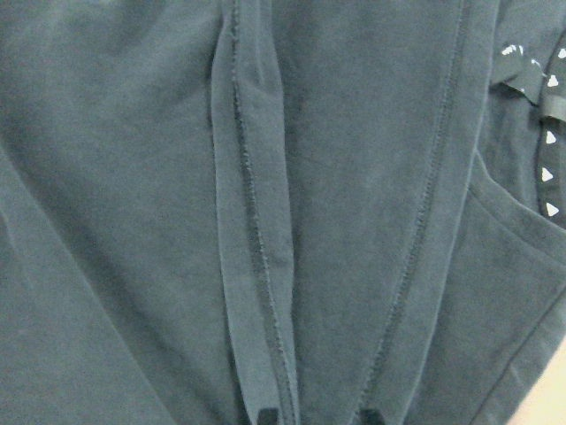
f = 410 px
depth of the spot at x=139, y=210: 206 mm
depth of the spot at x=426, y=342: 196 mm
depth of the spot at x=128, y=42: 230 mm
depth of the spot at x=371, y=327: 197 mm
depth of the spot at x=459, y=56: 235 mm
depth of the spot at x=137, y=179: 210 mm
